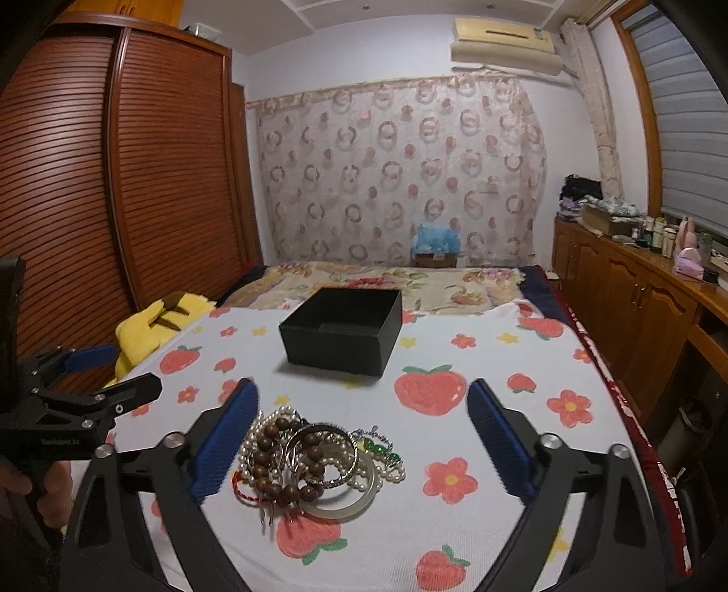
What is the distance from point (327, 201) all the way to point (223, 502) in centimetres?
221.7

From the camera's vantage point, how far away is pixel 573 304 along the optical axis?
1559mm

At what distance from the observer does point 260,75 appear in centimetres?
173.9

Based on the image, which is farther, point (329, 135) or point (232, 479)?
point (329, 135)

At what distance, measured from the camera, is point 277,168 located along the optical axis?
208.2cm

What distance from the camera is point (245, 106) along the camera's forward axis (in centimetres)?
184.2

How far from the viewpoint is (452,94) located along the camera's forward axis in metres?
1.554

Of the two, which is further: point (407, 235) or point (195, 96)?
point (407, 235)

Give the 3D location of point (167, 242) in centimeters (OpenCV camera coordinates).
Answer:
(-76.6, -25.4, 88.6)

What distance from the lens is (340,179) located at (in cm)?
203.8

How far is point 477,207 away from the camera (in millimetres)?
1899

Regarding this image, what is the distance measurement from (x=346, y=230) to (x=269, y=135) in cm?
109.7

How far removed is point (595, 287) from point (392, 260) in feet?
5.045

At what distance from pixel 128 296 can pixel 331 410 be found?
0.944 m

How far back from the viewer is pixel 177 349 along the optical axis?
409mm

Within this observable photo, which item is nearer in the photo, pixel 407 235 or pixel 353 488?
pixel 353 488

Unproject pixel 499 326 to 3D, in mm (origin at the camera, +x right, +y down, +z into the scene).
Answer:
(203, 29, 382)

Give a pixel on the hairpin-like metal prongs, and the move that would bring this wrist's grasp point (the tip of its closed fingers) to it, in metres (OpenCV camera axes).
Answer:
[270,520], offset (-0.066, 0.113, 0.018)
